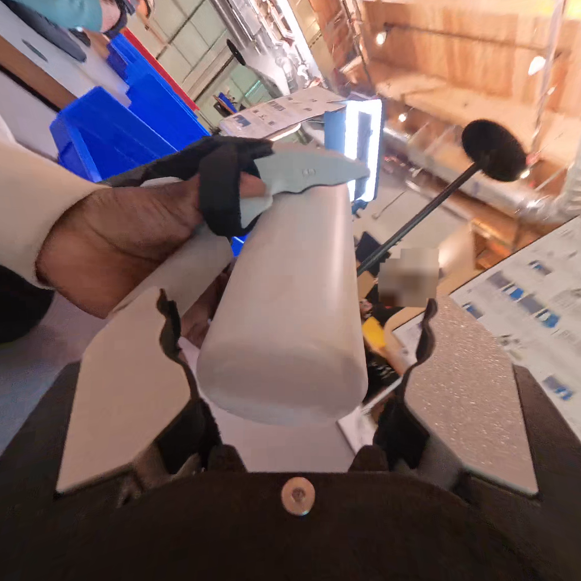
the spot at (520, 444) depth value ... 6.0 centimetres
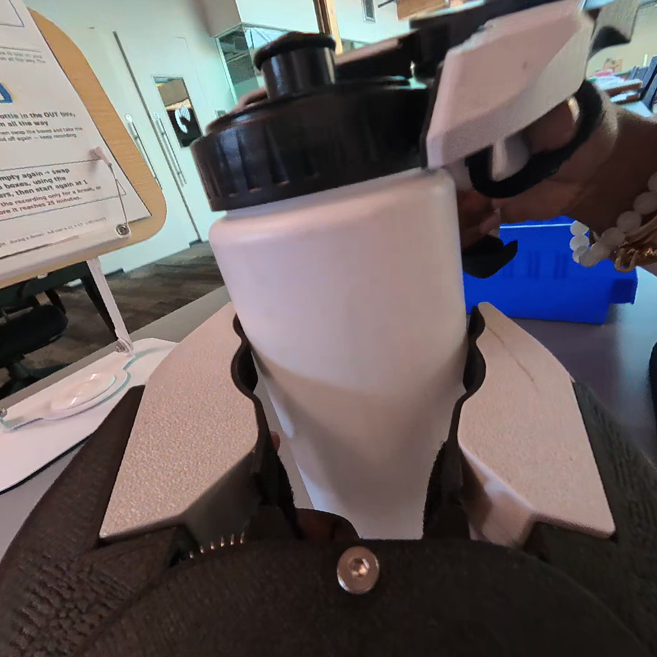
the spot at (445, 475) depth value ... 7.4 centimetres
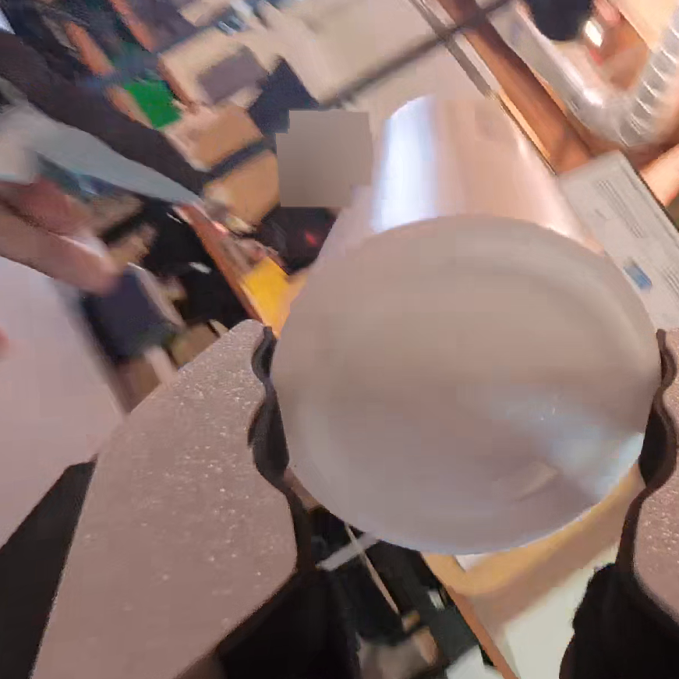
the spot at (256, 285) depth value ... 203.3 centimetres
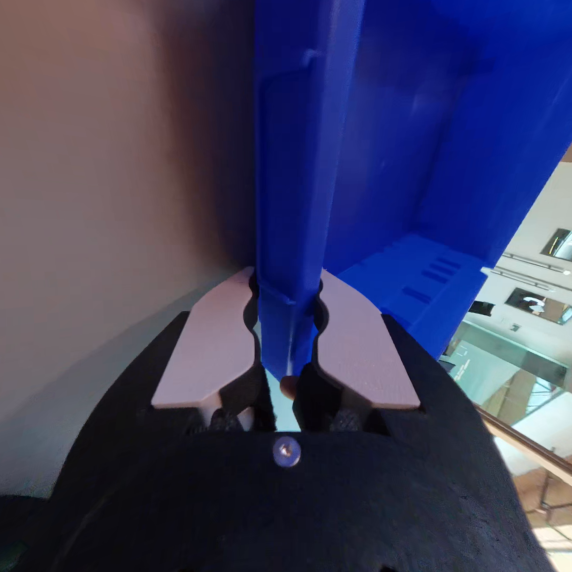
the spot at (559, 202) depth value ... 321.1 centimetres
